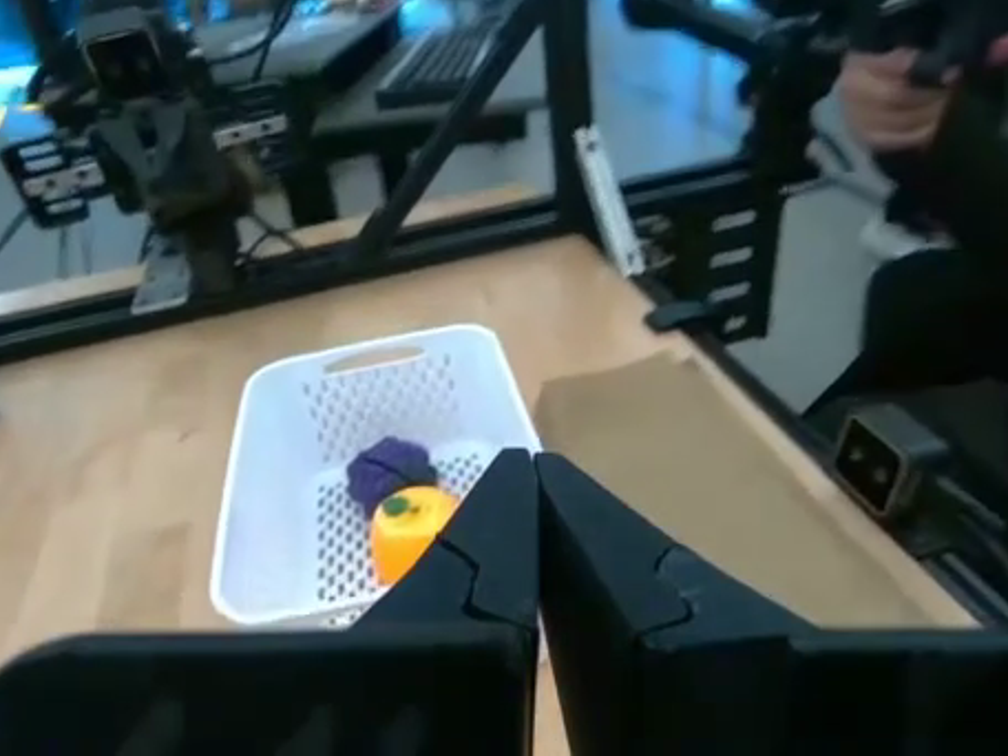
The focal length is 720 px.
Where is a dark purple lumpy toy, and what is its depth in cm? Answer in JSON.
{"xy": [392, 467], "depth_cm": 40.0}
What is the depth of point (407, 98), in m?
0.984
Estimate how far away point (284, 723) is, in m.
0.036
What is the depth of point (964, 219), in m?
0.681
